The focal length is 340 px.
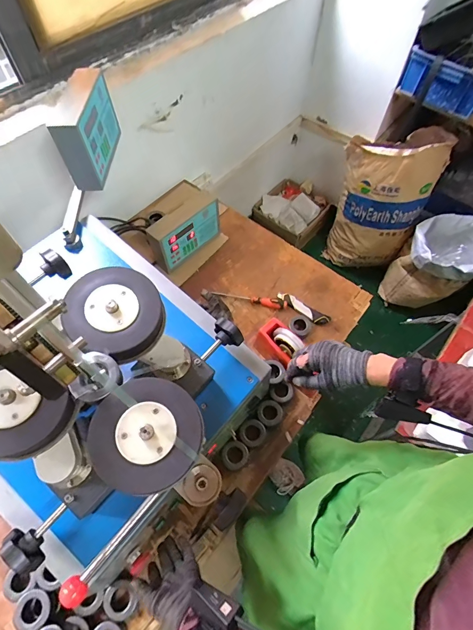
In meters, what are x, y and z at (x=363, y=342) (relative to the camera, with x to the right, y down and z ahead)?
(0.597, 0.129, 1.599)

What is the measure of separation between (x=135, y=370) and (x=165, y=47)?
35.50 inches

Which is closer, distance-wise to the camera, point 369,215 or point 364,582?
point 364,582

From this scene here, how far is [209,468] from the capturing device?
497 mm

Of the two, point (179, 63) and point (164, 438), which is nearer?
point (164, 438)

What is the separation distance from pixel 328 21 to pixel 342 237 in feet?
2.759

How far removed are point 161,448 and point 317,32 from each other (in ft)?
5.303

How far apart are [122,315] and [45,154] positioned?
2.016 feet

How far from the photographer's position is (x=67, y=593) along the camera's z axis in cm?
41.2

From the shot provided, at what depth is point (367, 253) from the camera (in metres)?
1.676

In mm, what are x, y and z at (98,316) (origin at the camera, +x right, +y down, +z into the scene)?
(-189, 2, 463)

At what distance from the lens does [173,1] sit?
2.988 feet

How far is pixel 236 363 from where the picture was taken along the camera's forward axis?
0.697 metres

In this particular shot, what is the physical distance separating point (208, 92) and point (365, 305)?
82.5cm

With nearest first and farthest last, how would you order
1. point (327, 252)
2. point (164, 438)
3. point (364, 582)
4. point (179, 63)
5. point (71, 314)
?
point (364, 582) < point (164, 438) < point (71, 314) < point (179, 63) < point (327, 252)

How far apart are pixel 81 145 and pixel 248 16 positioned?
758mm

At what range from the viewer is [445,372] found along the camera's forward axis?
0.447 meters

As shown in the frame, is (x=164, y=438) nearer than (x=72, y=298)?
Yes

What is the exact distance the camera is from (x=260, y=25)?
1060 mm

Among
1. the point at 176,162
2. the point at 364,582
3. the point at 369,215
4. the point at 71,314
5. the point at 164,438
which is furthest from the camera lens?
the point at 369,215

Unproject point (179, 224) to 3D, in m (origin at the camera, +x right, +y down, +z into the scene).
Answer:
(-0.158, -0.250, 0.932)

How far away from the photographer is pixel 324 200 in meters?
1.744

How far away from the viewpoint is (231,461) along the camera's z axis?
747 mm
